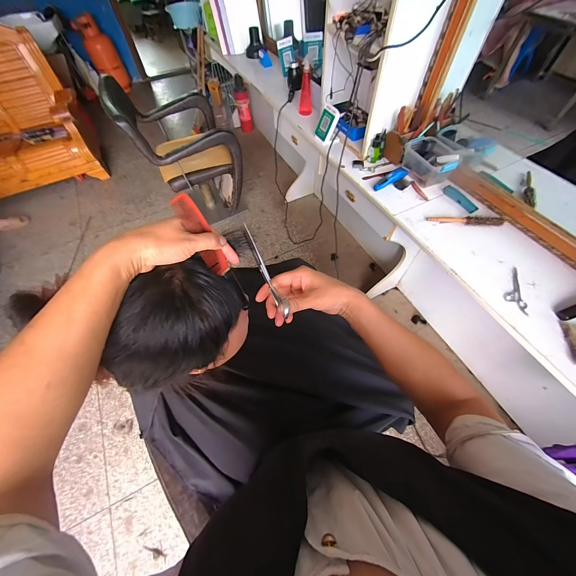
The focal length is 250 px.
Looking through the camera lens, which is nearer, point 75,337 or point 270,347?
point 75,337

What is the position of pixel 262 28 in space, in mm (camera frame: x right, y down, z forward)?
(-187, -1906, 1832)

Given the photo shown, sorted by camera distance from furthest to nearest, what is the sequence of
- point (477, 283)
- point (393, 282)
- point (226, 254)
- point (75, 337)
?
point (393, 282) → point (477, 283) → point (226, 254) → point (75, 337)

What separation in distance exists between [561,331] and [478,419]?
67.6 centimetres

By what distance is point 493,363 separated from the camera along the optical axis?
1160 millimetres

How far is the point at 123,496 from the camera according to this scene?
1.095 m

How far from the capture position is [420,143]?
3.332 feet

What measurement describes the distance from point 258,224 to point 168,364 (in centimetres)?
186.9

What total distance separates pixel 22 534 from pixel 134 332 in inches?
6.13

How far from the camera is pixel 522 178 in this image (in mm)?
991

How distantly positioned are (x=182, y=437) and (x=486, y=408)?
46.9 centimetres

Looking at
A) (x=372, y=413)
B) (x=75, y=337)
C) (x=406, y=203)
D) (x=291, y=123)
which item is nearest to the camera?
(x=75, y=337)

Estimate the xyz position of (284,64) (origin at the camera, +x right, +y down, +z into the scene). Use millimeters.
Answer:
(-22, -1379, 1535)

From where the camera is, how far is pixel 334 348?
0.633 metres

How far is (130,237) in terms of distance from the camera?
0.247 m

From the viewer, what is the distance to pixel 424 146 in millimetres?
1007

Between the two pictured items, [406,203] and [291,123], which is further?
[291,123]

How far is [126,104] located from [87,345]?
1.924m

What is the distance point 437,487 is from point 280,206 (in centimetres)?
201.8

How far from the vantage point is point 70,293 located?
219 millimetres

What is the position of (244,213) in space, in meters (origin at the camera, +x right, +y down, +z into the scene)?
(-0.358, -0.618, 2.069)

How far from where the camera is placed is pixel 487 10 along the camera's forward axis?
2.895ft

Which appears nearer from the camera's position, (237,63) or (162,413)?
(162,413)
